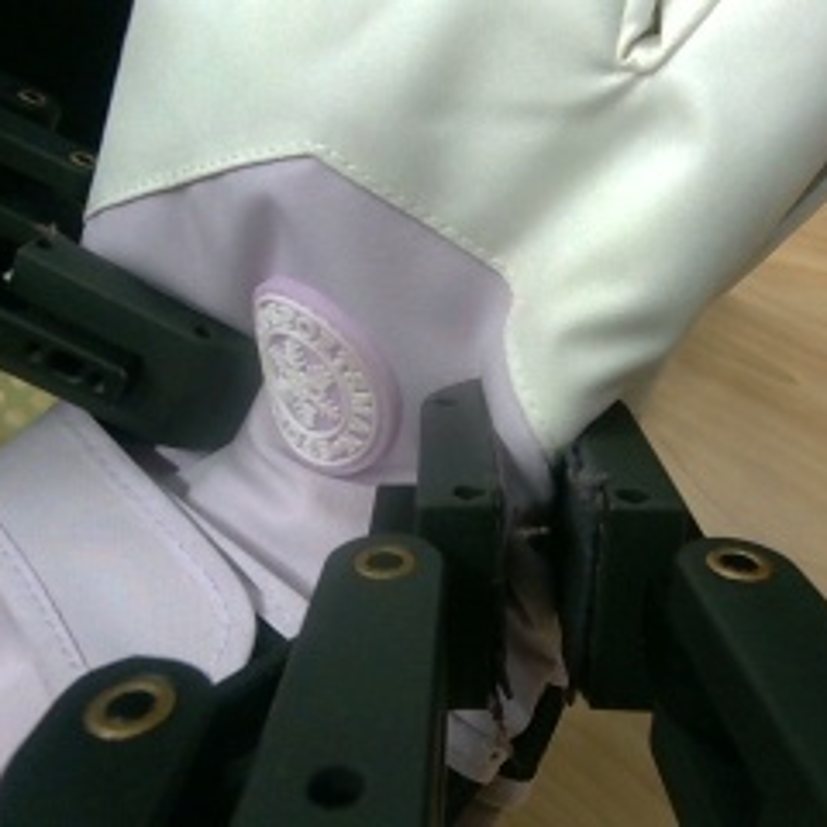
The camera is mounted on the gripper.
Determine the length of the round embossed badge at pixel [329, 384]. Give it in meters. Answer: approx. 0.029 m
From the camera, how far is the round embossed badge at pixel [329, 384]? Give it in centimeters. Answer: approx. 10.9 cm
